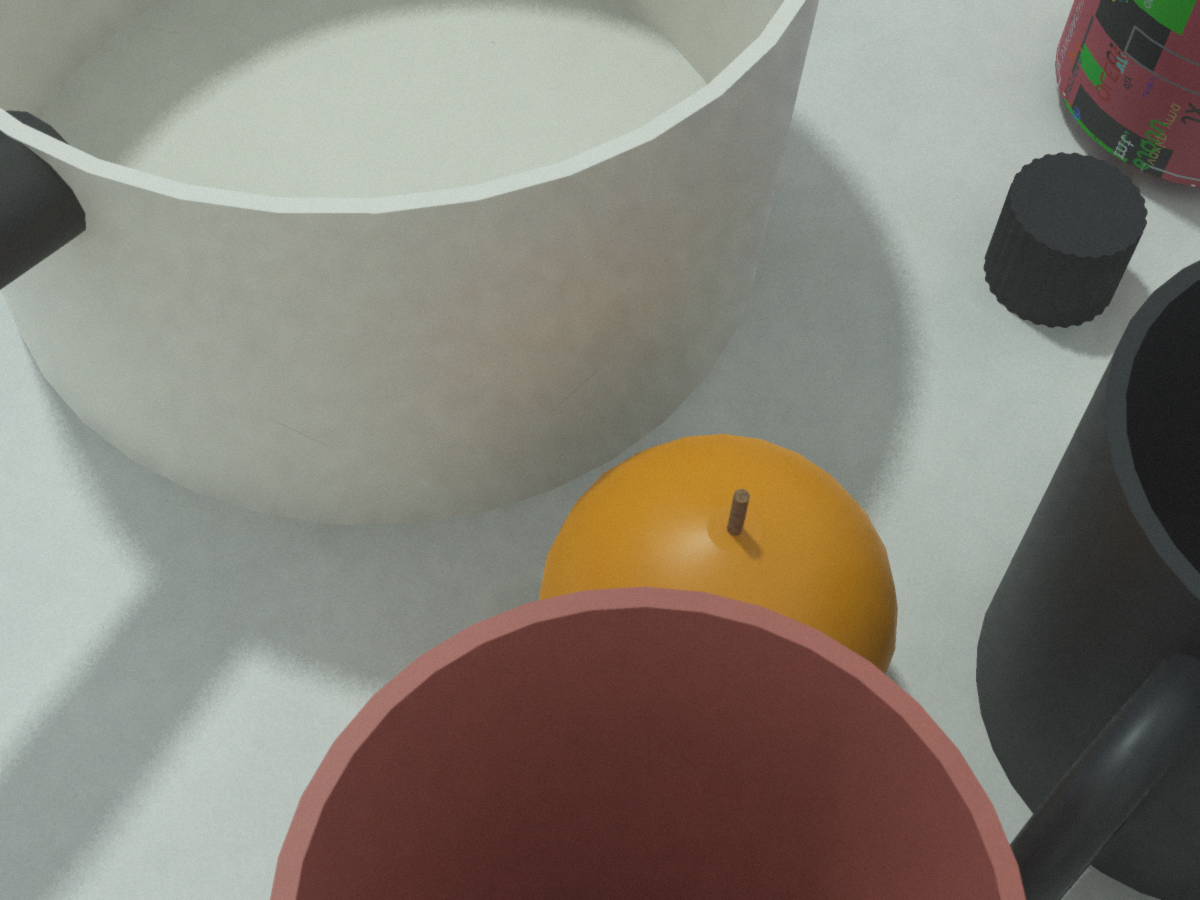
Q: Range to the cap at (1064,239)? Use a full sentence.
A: Along the camera's viewing axis, the cap at (1064,239) is 13.9 inches out.
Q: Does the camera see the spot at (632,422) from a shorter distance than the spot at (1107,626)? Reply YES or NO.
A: NO.
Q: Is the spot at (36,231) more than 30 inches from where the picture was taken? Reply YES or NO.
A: NO.
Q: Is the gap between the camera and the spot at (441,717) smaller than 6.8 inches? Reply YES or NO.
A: NO.
